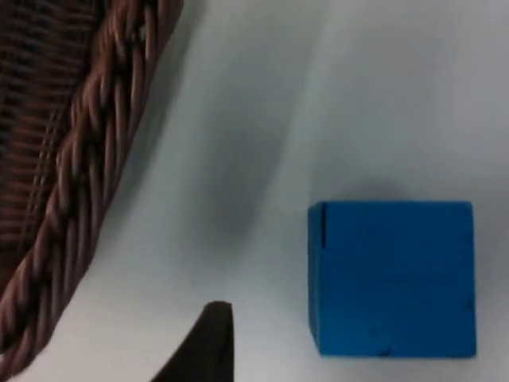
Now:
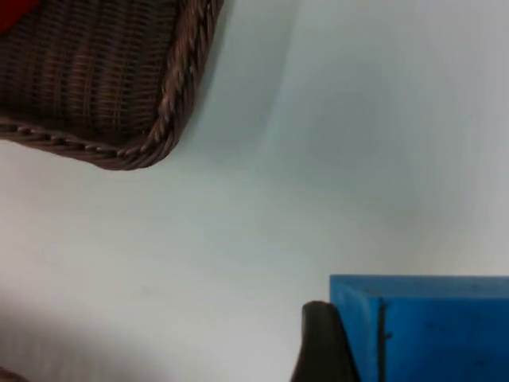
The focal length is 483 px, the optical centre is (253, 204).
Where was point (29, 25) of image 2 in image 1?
out of view
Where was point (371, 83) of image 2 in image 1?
[422, 175]
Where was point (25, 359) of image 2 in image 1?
out of view
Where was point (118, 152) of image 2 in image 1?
out of view
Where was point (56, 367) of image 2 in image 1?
out of view
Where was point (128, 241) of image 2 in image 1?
out of view
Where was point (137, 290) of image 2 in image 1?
out of view
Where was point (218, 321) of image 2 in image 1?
out of view
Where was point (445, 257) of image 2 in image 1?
out of view
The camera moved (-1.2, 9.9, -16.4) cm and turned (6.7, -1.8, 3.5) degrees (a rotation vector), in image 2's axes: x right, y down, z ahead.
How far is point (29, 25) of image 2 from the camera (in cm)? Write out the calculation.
In image 1: out of view, so can't triangulate
Depth ≈ 37.7 cm
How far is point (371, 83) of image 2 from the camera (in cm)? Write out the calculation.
In image 1: (422, 175)
Lens distortion: small
Corrected for the turn = (422, 175) rotated by (-6.7, 1.8, -3.5) degrees = (439, 221)
Shift in y = 221 - 83 = 138 px
Pixels from centre = 221 - 204 = 17 px
Depth = (focal length · move down - pixels from centre · move ahead) / shift = (483 · 9.9 - 17 · (-16.4)) / 138 = (4781.7 - (-278.8)) / 138 = 5060.5 / 138 = 36.7 cm
